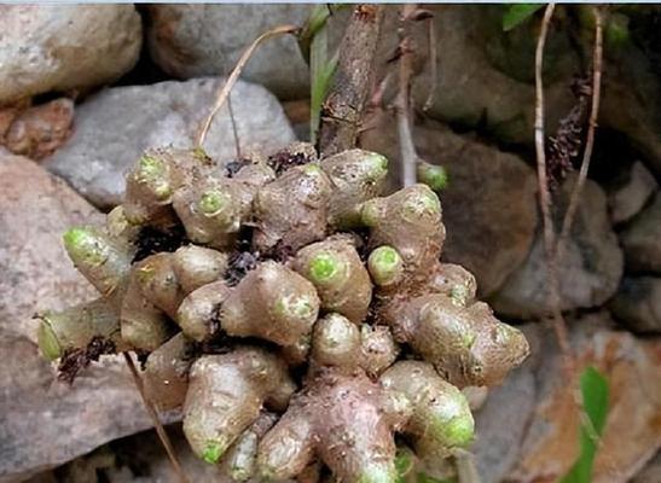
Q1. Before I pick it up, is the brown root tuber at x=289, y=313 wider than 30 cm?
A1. Nope

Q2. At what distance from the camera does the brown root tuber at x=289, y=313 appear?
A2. 64.1 cm

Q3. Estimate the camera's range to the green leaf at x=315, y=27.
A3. 82.6 cm

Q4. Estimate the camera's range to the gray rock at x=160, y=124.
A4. 88.5 cm

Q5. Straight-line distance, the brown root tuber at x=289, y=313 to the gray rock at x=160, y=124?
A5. 26.2 cm

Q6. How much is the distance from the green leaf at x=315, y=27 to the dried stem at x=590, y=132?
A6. 12.0 cm

